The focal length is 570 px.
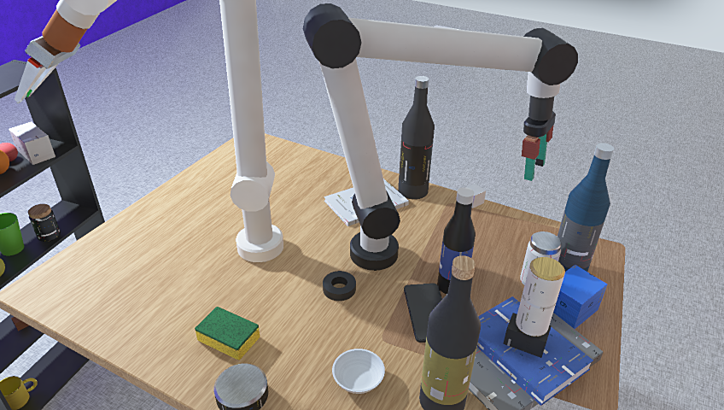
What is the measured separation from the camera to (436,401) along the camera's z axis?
0.883 m

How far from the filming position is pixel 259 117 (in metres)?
1.039

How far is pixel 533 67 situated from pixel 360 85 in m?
0.321

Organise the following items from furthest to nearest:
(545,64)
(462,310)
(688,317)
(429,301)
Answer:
(688,317), (429,301), (545,64), (462,310)

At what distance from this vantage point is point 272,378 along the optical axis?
0.965 metres

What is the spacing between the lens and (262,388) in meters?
0.909

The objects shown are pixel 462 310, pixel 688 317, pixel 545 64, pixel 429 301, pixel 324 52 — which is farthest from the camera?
pixel 688 317

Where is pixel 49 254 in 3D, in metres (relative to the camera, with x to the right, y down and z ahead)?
(-1.375, 0.219, 2.488)

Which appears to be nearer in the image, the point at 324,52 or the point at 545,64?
the point at 324,52

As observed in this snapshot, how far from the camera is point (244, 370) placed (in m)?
0.936

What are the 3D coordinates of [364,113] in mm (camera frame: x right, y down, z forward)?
(5, -162, 997)

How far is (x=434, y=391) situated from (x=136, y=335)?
554mm

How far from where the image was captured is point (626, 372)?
2.020 m

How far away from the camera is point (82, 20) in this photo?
939 mm

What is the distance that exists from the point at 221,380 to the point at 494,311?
494mm

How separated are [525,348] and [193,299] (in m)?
0.631

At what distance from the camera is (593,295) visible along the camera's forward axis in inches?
41.05

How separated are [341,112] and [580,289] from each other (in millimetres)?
549

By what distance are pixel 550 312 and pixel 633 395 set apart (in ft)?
4.293

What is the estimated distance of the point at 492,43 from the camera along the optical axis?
0.984m

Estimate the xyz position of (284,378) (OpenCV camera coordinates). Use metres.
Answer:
(-0.132, 0.296, 0.966)

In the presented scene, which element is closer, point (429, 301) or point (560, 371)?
point (560, 371)

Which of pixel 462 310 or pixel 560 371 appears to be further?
pixel 560 371
